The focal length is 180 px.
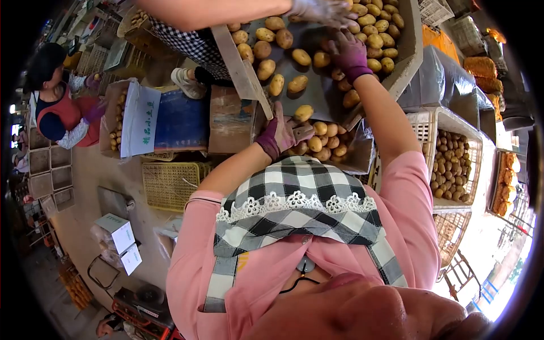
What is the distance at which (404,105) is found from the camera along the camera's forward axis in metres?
0.581

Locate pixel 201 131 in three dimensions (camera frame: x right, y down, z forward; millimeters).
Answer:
(-389, -214, 889)

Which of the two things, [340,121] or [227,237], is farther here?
[340,121]

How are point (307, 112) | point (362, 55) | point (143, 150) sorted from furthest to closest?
point (143, 150) → point (307, 112) → point (362, 55)

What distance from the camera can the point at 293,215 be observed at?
0.199 metres

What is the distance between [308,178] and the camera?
26.8 centimetres

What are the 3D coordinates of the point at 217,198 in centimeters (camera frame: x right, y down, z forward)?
(-9.8, 5.0, 29.9)

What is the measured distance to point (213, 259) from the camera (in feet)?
0.582

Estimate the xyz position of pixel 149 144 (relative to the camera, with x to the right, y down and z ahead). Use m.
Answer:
(-0.760, -0.156, 0.883)

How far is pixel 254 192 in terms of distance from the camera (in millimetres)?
243

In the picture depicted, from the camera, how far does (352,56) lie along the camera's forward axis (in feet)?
0.984

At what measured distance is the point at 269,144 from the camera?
0.394 m

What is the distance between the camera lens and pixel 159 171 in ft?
3.512

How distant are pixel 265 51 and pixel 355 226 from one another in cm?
44.0

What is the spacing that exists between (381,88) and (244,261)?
0.381m

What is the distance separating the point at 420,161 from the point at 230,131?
80.7 centimetres

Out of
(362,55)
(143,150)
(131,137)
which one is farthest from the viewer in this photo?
(143,150)

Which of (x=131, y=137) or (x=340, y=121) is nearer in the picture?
(x=340, y=121)

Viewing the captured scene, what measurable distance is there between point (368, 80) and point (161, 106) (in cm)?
107.9

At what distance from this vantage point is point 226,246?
0.617 ft

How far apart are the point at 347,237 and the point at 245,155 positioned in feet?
0.865

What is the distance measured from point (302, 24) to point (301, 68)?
0.463ft

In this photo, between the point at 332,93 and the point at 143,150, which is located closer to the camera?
the point at 332,93
